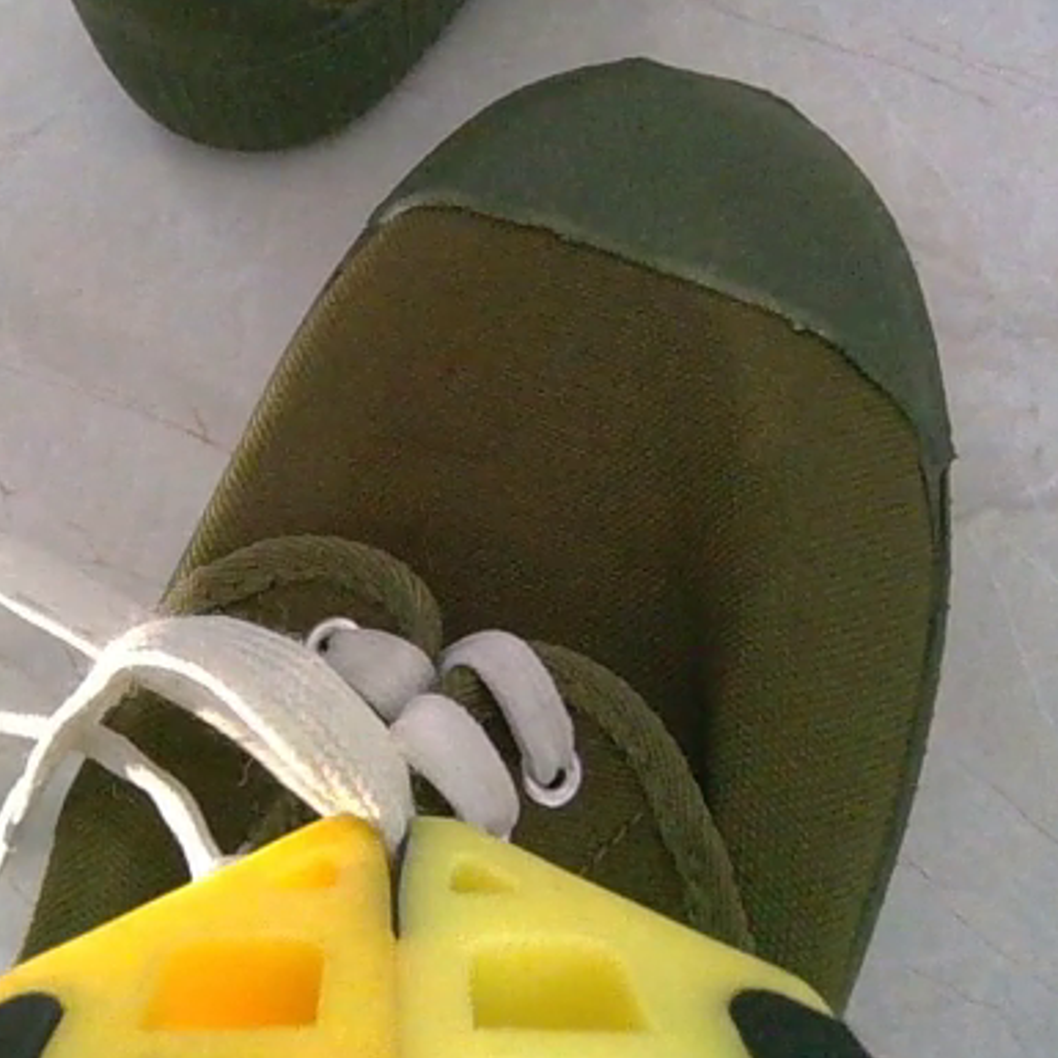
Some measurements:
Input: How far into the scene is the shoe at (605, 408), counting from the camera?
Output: 14.7 centimetres, roughly.
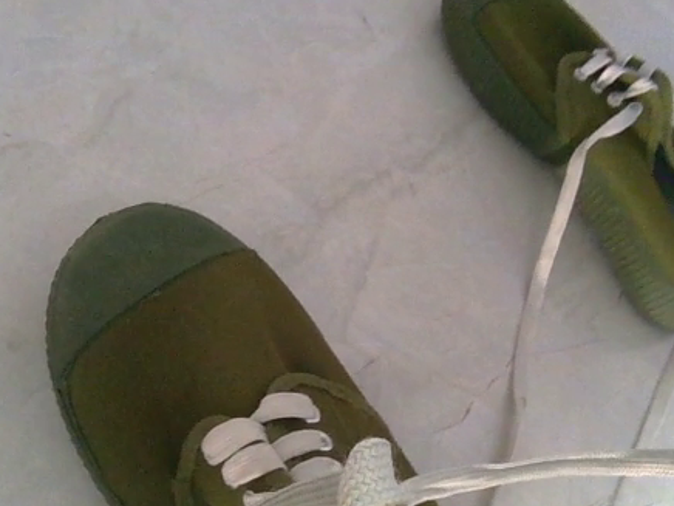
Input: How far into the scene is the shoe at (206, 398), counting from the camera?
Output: 20.8 centimetres, roughly.
